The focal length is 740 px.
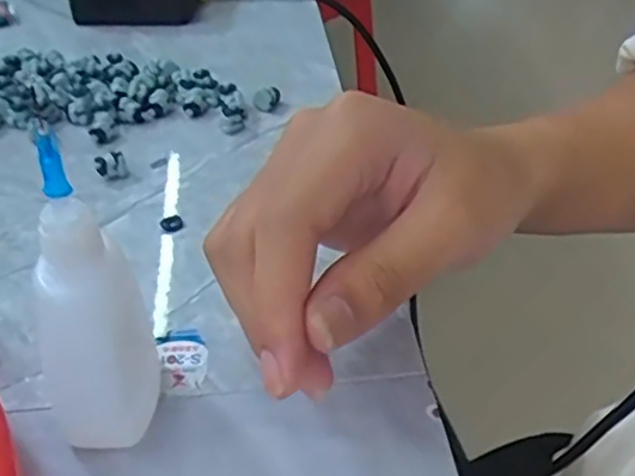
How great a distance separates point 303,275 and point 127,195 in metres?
0.172

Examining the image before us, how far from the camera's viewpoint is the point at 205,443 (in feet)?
0.760

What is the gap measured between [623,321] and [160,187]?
30.4 cm

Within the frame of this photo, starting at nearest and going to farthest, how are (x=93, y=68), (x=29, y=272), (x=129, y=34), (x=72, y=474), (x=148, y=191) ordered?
(x=72, y=474) < (x=29, y=272) < (x=148, y=191) < (x=93, y=68) < (x=129, y=34)

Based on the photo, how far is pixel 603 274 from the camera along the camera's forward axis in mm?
461

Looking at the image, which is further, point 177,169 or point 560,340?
point 560,340

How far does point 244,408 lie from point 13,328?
0.310 feet

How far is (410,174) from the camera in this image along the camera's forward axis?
0.209 m

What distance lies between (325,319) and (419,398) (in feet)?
0.248

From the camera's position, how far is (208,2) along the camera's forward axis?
1.673 ft

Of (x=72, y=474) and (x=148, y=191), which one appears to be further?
(x=148, y=191)

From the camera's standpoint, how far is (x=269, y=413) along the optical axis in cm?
24.1

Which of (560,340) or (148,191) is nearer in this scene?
(148,191)

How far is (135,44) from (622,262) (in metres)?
0.329

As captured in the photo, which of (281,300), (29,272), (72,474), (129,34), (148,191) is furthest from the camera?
(129,34)

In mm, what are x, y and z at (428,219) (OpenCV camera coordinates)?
(31, -5, 203)

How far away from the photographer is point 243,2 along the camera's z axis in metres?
0.496

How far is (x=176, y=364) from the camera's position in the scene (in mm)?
256

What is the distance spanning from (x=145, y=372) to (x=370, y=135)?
11.7cm

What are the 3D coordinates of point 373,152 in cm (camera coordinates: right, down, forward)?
(1.5, -2.3, 20.0)

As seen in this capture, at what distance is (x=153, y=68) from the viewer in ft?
1.346

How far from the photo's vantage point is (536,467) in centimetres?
45.7

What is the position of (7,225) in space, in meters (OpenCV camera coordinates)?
(-0.133, -0.005, 0.314)
